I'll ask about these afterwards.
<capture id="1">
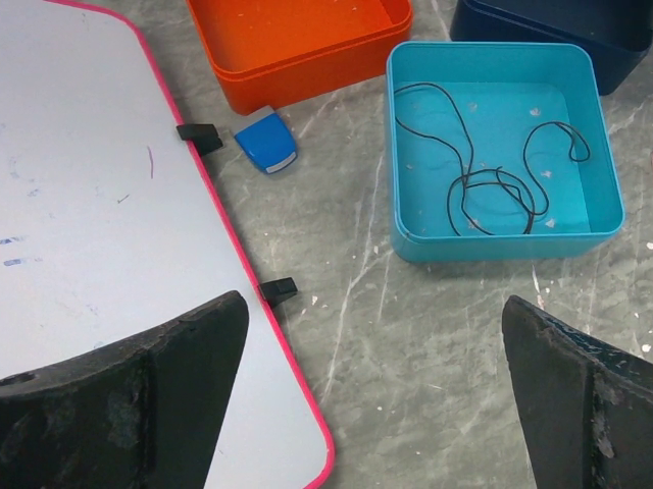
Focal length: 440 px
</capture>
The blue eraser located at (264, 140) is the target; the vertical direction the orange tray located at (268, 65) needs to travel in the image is down.
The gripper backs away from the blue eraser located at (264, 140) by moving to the right.
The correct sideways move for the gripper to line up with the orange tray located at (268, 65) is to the left.
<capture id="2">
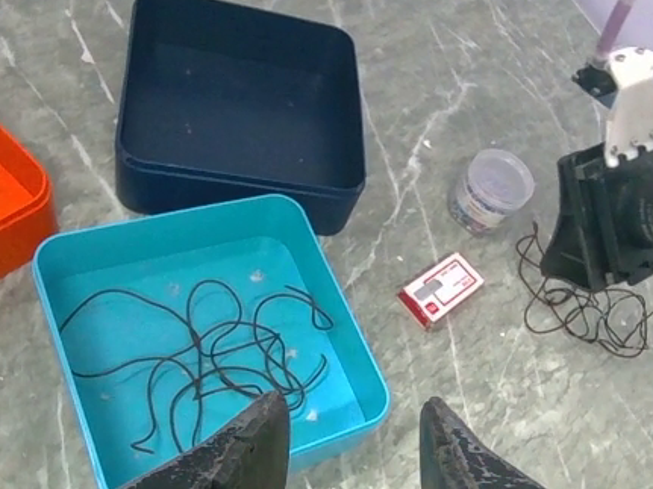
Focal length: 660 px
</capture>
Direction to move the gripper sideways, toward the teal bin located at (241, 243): left.
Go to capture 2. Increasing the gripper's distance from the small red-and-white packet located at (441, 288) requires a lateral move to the left.
